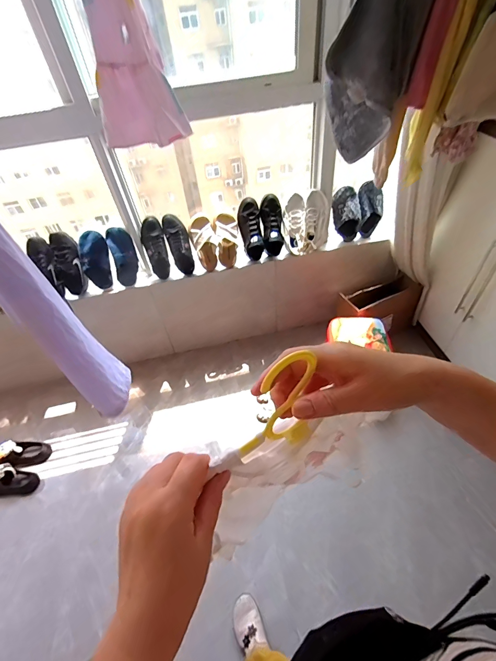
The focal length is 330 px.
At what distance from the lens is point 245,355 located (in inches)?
71.07

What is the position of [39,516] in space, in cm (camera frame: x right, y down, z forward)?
(-87.3, 77.7, 138.6)

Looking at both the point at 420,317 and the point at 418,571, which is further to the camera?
the point at 420,317

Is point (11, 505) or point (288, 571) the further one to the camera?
point (11, 505)

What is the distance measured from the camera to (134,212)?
1357 millimetres

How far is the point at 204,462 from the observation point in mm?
277

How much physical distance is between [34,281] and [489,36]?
2.360ft

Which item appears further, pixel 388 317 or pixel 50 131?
pixel 388 317

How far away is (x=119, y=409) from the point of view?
76.9cm

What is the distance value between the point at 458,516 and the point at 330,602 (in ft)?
1.851

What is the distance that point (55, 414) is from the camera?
166.6 centimetres

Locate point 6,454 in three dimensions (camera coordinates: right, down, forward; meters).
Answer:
(-1.053, 0.539, 1.441)

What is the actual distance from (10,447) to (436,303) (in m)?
2.084

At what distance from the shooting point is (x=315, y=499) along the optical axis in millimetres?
1294

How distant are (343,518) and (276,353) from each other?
81.1 centimetres

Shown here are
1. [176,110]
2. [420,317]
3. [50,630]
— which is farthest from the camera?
[420,317]

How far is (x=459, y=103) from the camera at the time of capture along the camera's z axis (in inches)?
18.45

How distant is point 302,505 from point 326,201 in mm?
1268

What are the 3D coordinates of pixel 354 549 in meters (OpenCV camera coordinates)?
(0.384, 0.790, 1.197)

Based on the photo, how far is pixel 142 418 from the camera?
1.628 m

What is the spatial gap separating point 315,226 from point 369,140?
0.982 meters

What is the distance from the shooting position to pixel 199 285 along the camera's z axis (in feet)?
5.489

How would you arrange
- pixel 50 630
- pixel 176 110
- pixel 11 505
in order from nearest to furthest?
pixel 176 110 < pixel 50 630 < pixel 11 505
